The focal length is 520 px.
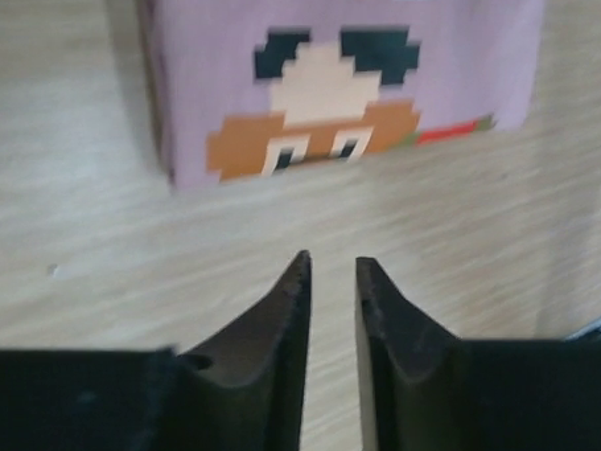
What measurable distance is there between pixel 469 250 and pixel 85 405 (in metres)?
0.407

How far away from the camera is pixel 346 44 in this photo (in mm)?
227

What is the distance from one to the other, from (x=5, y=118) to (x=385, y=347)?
19.8cm

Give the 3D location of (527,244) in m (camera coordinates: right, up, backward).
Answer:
(0.205, -0.017, -0.452)

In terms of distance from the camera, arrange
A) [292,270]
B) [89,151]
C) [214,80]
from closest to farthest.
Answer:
[292,270], [214,80], [89,151]

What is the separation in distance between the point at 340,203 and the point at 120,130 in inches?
5.40

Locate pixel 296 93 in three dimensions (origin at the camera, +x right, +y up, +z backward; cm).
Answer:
(-0.1, 5.8, -22.8)

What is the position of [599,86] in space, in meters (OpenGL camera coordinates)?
(0.245, 0.114, -0.399)

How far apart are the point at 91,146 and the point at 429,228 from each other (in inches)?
9.27

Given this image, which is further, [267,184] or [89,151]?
[267,184]

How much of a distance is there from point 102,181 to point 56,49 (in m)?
0.061

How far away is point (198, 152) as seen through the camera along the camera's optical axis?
0.739ft

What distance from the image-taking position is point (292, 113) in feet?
0.761

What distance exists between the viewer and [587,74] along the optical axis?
0.384 meters

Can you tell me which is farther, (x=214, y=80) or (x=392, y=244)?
(x=392, y=244)

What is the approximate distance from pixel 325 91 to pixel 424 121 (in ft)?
0.201

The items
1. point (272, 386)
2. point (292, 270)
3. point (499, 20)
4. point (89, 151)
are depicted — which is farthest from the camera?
point (499, 20)

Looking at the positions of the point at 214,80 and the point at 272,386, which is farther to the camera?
the point at 214,80

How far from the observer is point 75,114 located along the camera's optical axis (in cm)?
22.7

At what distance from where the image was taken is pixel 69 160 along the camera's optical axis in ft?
0.770

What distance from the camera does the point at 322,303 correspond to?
14.02 inches

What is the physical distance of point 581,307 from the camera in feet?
1.874

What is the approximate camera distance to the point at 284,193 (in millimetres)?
298
